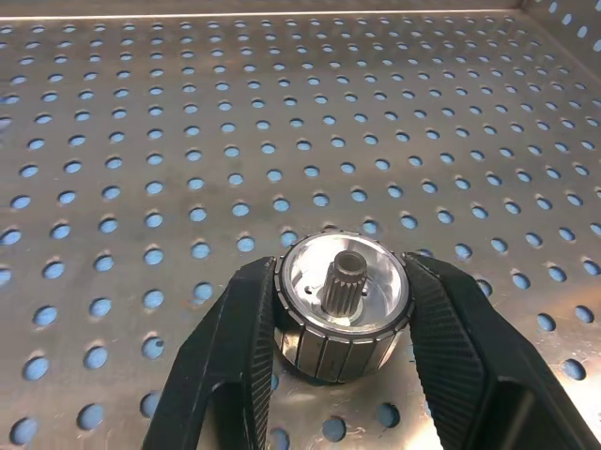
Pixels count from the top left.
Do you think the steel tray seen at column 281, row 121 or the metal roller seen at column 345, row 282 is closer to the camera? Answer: the metal roller
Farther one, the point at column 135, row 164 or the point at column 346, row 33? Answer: the point at column 346, row 33
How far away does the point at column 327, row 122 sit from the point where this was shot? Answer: 19.0 cm
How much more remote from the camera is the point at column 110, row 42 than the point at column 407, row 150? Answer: 3.6 cm
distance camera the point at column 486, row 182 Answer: 17.0 cm
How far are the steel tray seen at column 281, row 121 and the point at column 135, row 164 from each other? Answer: 7.1 cm
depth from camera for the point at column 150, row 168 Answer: 15.9 cm
